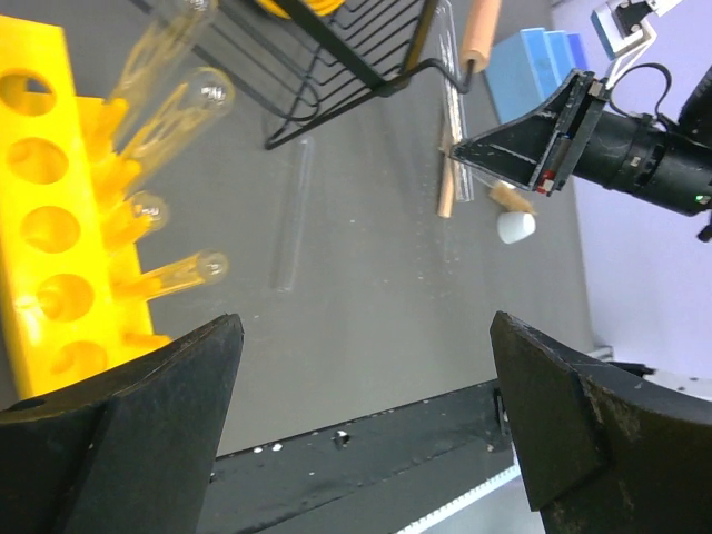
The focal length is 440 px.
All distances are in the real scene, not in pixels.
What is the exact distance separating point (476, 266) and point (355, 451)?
289 millimetres

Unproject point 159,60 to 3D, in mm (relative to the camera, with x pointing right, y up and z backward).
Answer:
(-86, 88, -183)

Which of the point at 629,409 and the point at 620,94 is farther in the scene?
the point at 620,94

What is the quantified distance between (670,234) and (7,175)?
2.958 feet

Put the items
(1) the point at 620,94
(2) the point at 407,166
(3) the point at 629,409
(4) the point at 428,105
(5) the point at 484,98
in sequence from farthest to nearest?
(1) the point at 620,94 > (5) the point at 484,98 > (4) the point at 428,105 > (2) the point at 407,166 > (3) the point at 629,409

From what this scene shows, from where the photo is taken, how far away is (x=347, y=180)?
0.441 meters

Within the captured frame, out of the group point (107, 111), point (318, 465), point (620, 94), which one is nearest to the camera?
point (107, 111)

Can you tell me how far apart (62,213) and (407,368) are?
1.151 feet

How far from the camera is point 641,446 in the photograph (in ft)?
0.219

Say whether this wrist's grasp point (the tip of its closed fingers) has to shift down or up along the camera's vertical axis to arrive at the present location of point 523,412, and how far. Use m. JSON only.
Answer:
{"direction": "down", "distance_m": 0.020}

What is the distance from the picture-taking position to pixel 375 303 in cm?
44.6

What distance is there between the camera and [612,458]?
0.246ft

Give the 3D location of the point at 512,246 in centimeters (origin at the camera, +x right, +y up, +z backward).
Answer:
(22.2, 3.1, -63.9)

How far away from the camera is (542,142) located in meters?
0.364

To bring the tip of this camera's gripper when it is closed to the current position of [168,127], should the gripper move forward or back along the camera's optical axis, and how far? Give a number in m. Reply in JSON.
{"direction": "forward", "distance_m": 0.032}

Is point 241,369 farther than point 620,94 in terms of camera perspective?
No

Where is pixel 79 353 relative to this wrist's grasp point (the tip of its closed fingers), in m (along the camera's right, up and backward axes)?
(-0.132, -0.021, -0.051)

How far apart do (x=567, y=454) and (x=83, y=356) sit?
206mm

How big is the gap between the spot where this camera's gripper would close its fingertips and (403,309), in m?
0.326

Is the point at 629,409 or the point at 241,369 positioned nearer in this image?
the point at 629,409

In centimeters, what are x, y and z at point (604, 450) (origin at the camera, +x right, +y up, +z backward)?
(4.4, -3.3, -7.7)

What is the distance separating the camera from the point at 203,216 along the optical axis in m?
0.338

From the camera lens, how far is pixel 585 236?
2.825ft

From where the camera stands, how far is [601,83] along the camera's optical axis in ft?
1.066

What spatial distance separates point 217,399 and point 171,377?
32 millimetres

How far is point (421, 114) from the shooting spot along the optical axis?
0.533 metres

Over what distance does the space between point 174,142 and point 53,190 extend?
0.208ft
